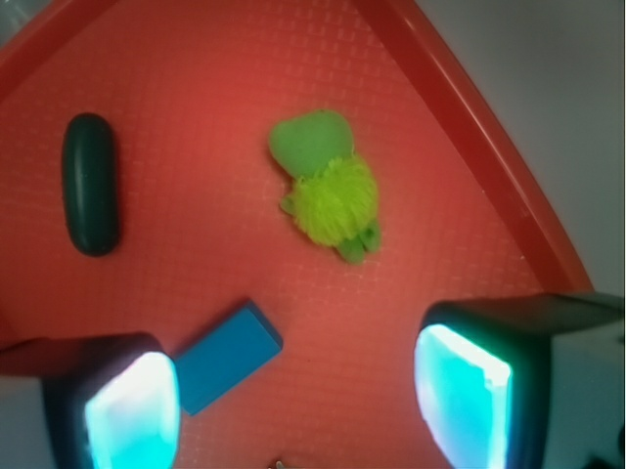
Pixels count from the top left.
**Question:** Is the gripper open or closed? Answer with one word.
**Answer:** Open

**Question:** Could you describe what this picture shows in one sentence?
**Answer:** A gripper with brightly glowing fingertips is over a red tray holding a small green toy with a fuzzy yellow-green middle, a dark green rounded object and a blue block.

**Question:** Say which is more distant from the camera: the green animal @ (x=329, y=188) or point (x=394, y=442). Answer in JSON.
**Answer:** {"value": "point (x=394, y=442)"}

**Question:** Can you estimate how far point (x=398, y=126) is from the green animal @ (x=329, y=188)? (in mm) Answer in JSON.
**Answer:** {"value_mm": 57}

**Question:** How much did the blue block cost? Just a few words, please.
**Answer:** Can't tell from the photo.

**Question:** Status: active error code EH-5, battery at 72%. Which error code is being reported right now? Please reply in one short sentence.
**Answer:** The active error code is EH-5.

